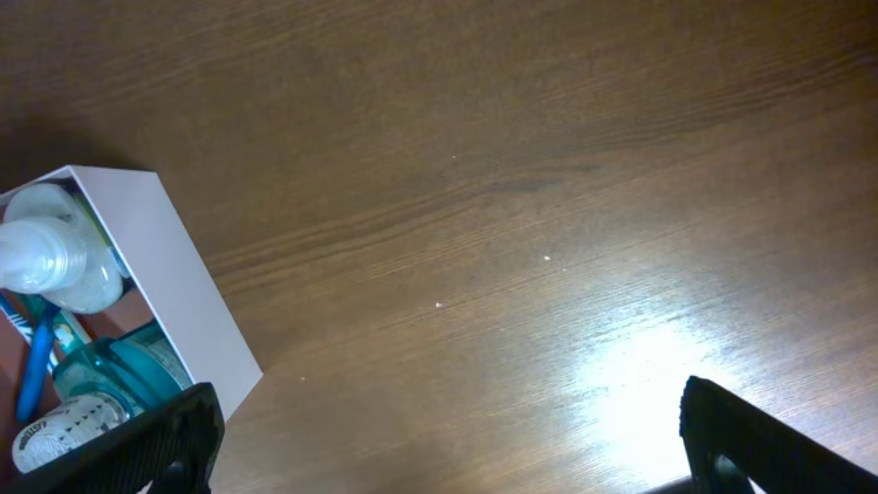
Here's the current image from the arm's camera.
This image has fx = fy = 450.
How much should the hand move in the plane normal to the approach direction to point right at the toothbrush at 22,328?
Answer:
32.8 centimetres left / 13.3 centimetres down
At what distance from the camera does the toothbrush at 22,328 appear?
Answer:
34.9 centimetres
